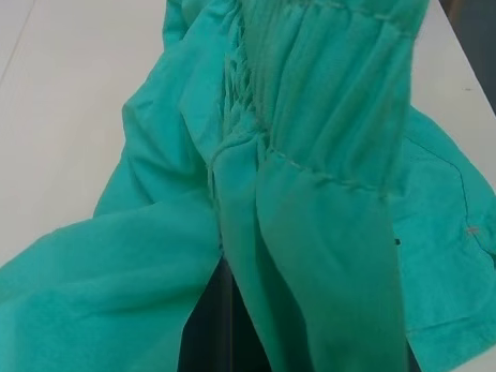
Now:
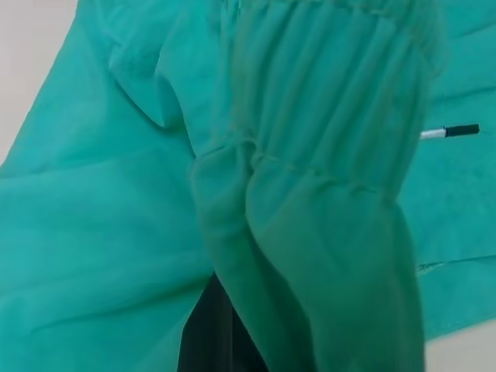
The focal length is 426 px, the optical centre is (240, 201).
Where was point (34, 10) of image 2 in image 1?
[127, 56]
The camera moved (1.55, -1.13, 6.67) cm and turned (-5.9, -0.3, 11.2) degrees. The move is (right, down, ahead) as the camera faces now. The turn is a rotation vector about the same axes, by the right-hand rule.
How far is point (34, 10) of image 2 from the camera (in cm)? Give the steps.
In image 1: (127, 56)
Lens distortion: small
Corrected for the turn = (127, 56) rotated by (5.9, 0.3, -11.2) degrees = (94, 32)
Shift in x = 94 − 34 = 60 px
Pixels from centre = 94 − 240 = -146 px
Depth = (focal length × move right − pixels from centre × move ahead) ÷ shift = (426 × 1.55 − (-146) × 6.67) ÷ 60 = (660.3 − (-973.82)) ÷ 60 = 1634.12 ÷ 60 = 27.2 cm
